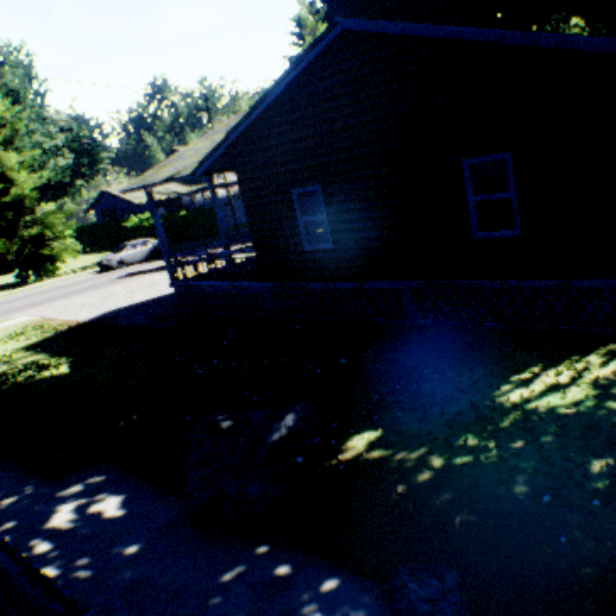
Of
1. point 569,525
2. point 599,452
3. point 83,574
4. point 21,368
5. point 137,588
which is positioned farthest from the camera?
point 21,368

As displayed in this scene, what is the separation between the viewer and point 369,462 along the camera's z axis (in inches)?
286

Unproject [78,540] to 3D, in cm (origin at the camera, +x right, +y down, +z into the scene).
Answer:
(-349, 362, 915)

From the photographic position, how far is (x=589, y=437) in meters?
6.49

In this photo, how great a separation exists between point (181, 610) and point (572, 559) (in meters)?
4.73

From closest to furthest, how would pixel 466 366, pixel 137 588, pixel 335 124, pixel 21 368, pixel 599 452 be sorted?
pixel 599 452, pixel 137 588, pixel 466 366, pixel 335 124, pixel 21 368

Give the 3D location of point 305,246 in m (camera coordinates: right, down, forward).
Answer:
(0.03, -1.64, 14.27)

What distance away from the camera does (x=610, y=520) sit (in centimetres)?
509

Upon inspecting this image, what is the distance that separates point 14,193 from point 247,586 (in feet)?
129

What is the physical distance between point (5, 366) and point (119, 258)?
75.4 feet

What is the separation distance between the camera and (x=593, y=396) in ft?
24.3

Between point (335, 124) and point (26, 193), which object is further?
point (26, 193)

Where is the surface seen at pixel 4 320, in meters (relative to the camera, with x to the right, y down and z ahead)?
(-13.32, 0.50, 26.32)

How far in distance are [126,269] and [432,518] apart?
3534 cm

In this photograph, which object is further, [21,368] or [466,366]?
[21,368]

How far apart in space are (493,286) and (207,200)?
195ft

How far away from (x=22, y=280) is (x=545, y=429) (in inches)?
1717

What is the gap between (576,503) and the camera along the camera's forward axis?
5444 mm

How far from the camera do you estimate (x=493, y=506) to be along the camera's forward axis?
18.9 ft

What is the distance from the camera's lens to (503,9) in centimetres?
4046

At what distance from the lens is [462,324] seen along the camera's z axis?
11.6 meters

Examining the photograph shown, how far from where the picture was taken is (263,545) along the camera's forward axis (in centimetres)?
779

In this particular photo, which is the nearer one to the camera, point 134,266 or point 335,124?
point 335,124
